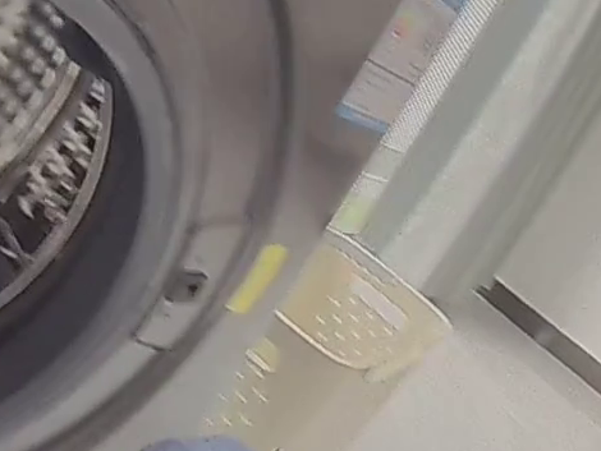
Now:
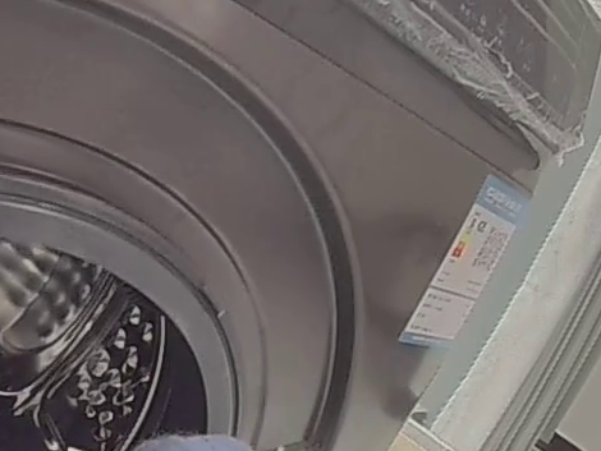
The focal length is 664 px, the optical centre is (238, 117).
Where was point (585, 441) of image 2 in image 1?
[523, 290]
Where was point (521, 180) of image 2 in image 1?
out of view
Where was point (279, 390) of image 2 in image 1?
[220, 158]
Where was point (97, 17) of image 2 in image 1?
out of view
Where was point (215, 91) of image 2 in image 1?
out of view
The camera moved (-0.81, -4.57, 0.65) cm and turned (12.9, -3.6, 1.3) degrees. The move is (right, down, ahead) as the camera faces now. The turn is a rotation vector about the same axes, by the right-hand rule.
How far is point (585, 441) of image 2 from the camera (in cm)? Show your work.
Match in image 1: (523, 290)
Lens distortion: too large to triangulate
Depth by eye ≈ 208.7 cm
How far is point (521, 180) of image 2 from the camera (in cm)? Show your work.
Match in image 1: out of view, so can't triangulate
Depth by eye ≈ 38.2 cm
